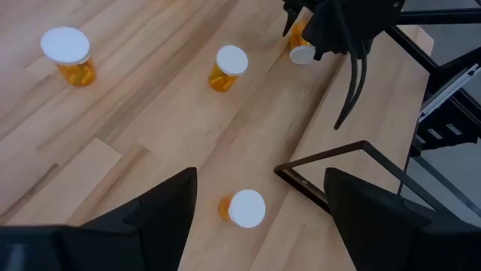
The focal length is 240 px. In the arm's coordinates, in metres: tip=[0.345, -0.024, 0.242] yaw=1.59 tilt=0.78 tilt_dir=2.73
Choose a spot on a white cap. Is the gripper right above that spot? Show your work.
White cap: at (64, 42)
Going straight down, the gripper lands at: (179, 211)
Offset right in the picture ≈ -0.153 m
Offset up in the picture ≈ 0.172 m
Picture right, in the arm's axes = (cos(yaw), sin(yaw)) = (cos(1.59), sin(1.59)) = (-0.019, 1.000)
Picture up, in the arm's axes = (-sin(yaw), cos(yaw)) = (-1.000, -0.019)
Move = offset right × picture right + offset up × picture up = -0.153 × (-0.019, 1.000) + 0.172 × (-1.000, -0.019) = (-0.169, -0.156) m
New position = tip + move = (0.345, -0.024) + (-0.169, -0.156) = (0.176, -0.180) m
Length of the move = √((-0.169)² + (-0.156)²) = 0.230 m
Lined up (within 0.02 m)? 0.230 ≥ 0.02, so no
